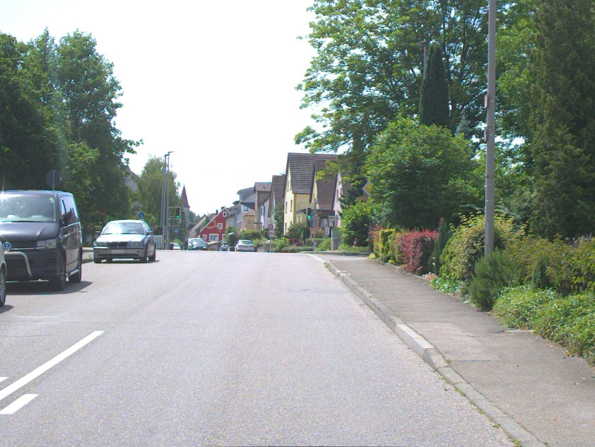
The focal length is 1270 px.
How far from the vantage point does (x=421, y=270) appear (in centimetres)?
2858

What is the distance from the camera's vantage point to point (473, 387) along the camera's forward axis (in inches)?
435

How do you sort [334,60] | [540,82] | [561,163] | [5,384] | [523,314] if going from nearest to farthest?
[5,384] → [523,314] → [561,163] → [540,82] → [334,60]

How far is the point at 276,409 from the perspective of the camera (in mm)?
9636

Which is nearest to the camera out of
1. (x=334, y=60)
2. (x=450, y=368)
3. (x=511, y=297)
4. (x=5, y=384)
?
(x=5, y=384)

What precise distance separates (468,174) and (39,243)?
1770 cm

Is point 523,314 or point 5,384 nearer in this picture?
point 5,384

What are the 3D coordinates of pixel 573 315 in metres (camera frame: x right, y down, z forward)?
(2.98, 0.98, 13.78)

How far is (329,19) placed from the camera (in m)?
63.9

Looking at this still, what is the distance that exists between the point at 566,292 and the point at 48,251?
11.1m

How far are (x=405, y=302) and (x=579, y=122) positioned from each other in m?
24.8

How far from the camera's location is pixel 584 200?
42.3 metres

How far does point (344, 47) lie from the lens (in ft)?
205

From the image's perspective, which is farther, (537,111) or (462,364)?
(537,111)

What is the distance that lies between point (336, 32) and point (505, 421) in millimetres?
58144

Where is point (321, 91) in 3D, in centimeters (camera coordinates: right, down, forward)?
(124, -662, 6465)

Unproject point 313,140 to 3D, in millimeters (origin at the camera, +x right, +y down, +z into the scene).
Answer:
(804, -4222, 65223)

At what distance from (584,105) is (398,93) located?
24651mm

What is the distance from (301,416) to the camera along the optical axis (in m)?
9.31

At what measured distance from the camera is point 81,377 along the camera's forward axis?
447 inches

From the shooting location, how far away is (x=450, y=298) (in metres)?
21.5

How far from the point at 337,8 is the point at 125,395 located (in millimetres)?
54713

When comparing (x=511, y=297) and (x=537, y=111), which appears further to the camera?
(x=537, y=111)
